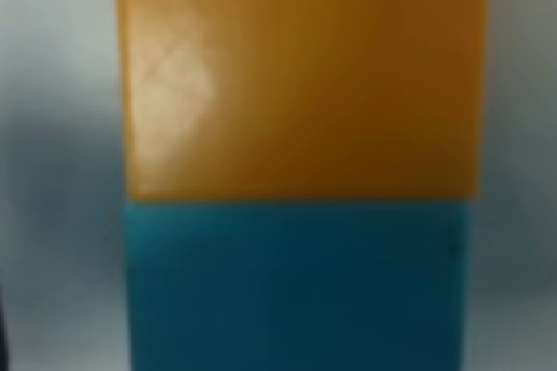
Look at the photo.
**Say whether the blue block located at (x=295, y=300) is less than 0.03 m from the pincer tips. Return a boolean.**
True

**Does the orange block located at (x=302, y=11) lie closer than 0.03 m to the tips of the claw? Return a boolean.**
False

